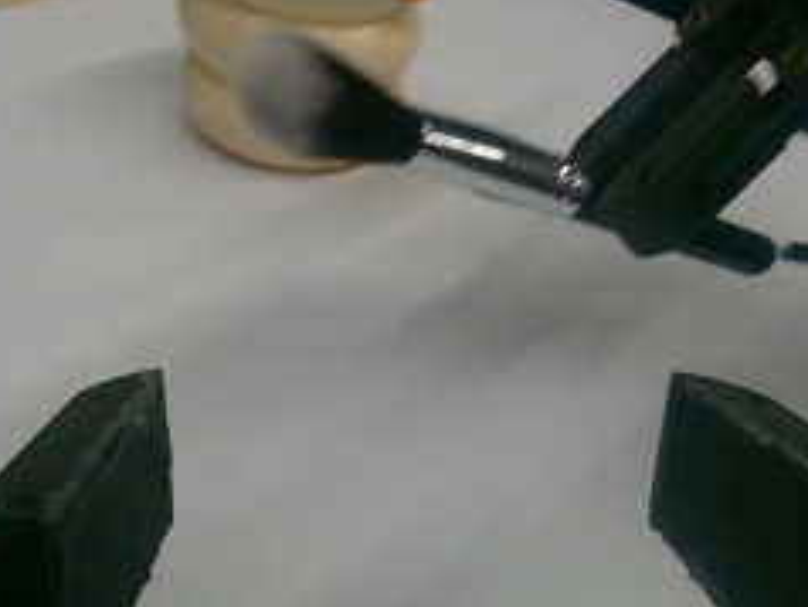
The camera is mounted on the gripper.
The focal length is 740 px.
Question: how wide the silver ferrule seen at (507, 171) is? A rough figure will do.
Answer: Around 13 mm

